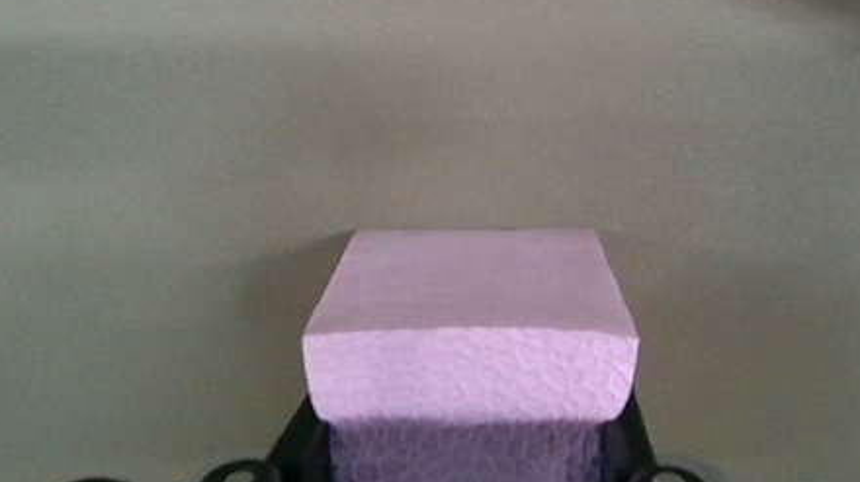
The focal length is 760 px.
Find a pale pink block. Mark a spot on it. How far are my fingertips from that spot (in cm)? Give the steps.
Where the fingertips would meet: at (474, 438), depth: about 16.4 cm
Pale pink block: at (458, 328), depth: about 12.7 cm
Ahead = object depth - fingertip depth = 12.7 - 16.4 = -3.7 cm
Right of the fingertips: about 0.0 cm
Down from the fingertips: about -3.3 cm
Straight-line distance = sqrt(ahead^2 + right^2 + down^2) = sqrt((-3.7)^2 + 0.0^2 + (-3.3)^2) = 5.0 cm
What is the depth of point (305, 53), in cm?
17.6
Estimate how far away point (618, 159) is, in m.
0.19
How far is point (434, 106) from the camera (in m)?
0.18
